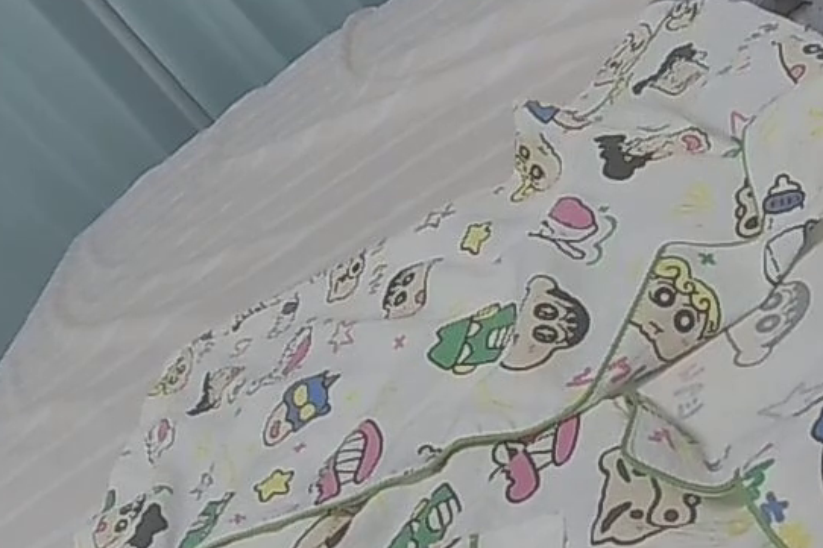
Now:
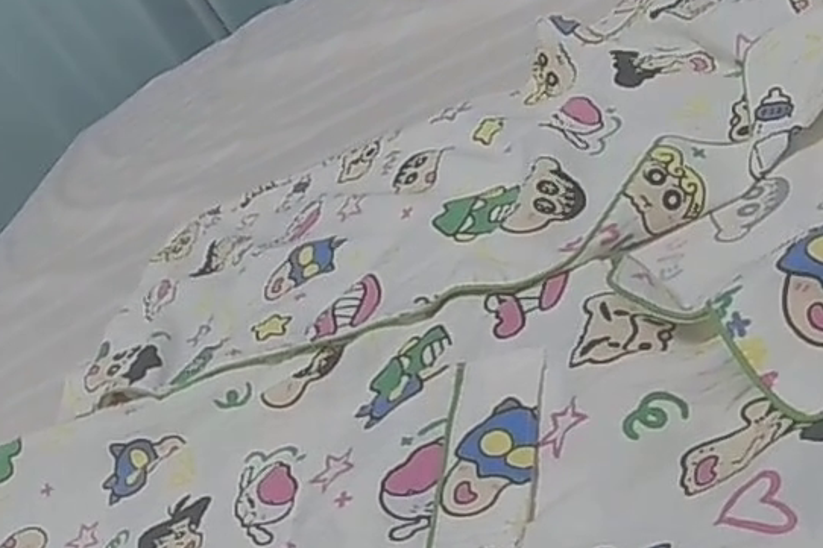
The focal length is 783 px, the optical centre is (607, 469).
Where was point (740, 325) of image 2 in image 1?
[777, 508]
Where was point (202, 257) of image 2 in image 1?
[199, 391]
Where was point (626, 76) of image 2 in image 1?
[615, 166]
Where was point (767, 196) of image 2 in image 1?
[787, 305]
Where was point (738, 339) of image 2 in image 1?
[777, 525]
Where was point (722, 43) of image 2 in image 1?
[715, 120]
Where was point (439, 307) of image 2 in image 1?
[445, 461]
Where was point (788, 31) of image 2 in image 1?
[788, 106]
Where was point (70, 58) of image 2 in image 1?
[57, 162]
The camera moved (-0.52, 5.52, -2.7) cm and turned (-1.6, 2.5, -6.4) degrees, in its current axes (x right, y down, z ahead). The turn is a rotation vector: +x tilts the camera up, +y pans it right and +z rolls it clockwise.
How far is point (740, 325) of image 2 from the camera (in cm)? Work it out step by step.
In image 1: (777, 508)
Lens distortion: small
Without the rotation = (777, 508) rotated by (1.6, -2.5, 6.4) degrees = (737, 503)
Parallax in y = 503 - 325 = 178 px
Pixels from centre = 503 - 469 = 34 px
Depth = (focal length · move down - pixels from centre · move ahead) / parallax = (783 · 5.52 - 34 · (-2.7)) / 178 = (4322.16 - (-91.8)) / 178 = 4413.96 / 178 = 24.8 cm
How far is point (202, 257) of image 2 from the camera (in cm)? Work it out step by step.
In image 1: (199, 391)
Lens distortion: too large to triangulate
Depth ≈ 56.0 cm
